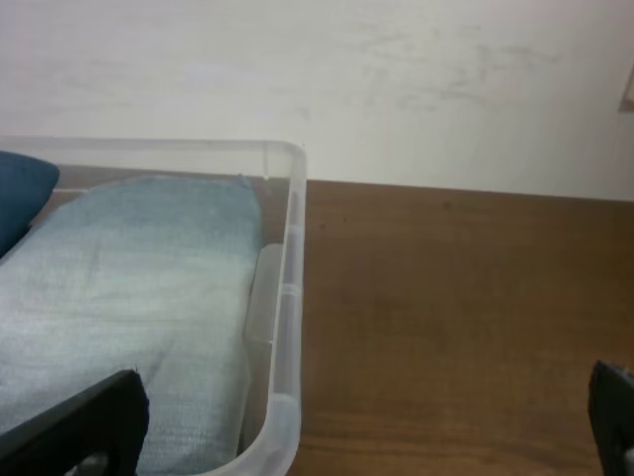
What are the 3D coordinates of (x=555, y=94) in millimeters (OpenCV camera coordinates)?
(317, -190, 542)

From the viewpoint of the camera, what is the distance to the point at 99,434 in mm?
81

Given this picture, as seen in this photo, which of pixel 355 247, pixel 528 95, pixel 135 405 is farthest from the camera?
pixel 528 95

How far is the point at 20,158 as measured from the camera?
317 mm

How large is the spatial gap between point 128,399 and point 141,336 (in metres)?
0.117

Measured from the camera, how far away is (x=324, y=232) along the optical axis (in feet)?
1.640

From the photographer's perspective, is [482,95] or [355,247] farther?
[482,95]

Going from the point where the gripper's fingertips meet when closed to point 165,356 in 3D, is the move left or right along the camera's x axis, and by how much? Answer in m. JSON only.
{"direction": "left", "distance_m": 0.072}

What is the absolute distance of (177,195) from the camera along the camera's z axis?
1.000 feet

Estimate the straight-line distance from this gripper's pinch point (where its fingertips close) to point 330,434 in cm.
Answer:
20.1

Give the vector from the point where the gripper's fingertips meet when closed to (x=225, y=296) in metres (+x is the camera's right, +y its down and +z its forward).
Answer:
(-0.054, -0.004, 0.130)

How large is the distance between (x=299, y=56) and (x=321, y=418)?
0.444 meters

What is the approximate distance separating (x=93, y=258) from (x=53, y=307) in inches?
1.49

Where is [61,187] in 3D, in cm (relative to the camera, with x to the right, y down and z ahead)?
(-20.6, -4.1, 36.2)

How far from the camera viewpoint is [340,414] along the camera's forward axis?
287mm

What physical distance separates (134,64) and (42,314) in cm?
46.3

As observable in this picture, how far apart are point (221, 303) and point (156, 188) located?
13.3 centimetres

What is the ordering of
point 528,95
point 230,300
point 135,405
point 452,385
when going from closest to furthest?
point 135,405
point 230,300
point 452,385
point 528,95

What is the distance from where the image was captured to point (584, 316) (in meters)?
0.374

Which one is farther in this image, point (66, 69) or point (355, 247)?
point (66, 69)

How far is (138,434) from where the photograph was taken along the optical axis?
0.310ft

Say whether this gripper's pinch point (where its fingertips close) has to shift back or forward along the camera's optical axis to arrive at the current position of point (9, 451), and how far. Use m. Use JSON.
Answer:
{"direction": "back", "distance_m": 0.031}

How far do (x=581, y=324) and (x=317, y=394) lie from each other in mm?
247

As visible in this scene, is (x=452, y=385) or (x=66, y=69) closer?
(x=452, y=385)

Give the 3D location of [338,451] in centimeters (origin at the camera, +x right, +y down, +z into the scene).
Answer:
(1.4, 13.2, 26.4)

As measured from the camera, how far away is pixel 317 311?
1.243 ft

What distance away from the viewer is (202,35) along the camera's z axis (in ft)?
1.810
